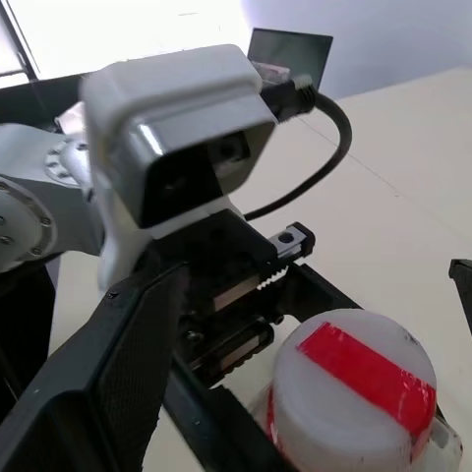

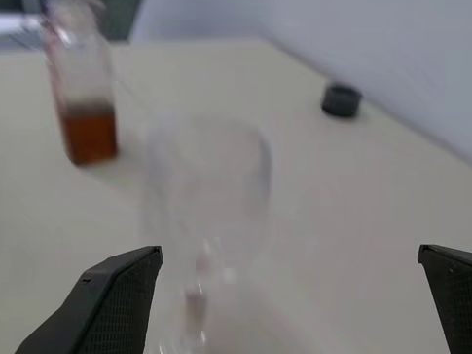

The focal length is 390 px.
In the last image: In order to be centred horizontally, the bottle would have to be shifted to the right.
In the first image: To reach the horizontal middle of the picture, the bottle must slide left.
